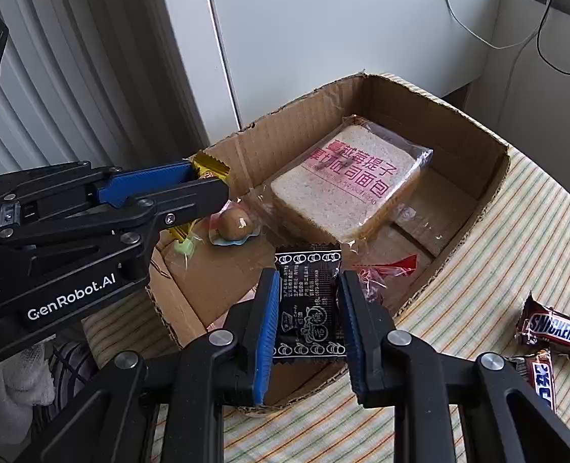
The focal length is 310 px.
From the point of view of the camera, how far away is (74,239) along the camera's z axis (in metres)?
0.093

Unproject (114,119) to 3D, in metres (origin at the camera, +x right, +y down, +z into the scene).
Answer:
(-0.231, -0.142, 0.350)

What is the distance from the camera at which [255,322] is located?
91 millimetres

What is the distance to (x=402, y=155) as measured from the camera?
219 millimetres

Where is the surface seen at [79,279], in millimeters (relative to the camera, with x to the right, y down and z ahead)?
(-63, 16, 80)

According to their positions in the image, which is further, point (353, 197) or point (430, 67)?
point (430, 67)

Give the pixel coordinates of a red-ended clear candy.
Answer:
[384, 272]

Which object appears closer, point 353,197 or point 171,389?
point 171,389

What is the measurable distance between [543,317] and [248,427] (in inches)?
8.65

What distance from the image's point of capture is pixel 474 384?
0.207ft

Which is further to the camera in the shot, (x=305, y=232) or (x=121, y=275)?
(x=305, y=232)

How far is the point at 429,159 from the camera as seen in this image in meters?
0.217

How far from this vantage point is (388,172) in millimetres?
215

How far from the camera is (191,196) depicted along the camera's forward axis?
0.140 metres

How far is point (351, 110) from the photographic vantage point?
292 millimetres

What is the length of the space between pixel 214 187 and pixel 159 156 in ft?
1.087

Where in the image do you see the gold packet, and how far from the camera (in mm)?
[209,165], 166 mm

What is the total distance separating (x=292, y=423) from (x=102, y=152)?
40.2 cm

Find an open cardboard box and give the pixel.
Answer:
[494,181]

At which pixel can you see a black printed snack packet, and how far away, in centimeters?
(308, 315), 11.8 centimeters

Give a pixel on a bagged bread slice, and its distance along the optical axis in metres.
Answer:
(344, 183), 0.223 metres

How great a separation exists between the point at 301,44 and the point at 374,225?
0.215 meters

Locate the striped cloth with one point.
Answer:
(532, 234)
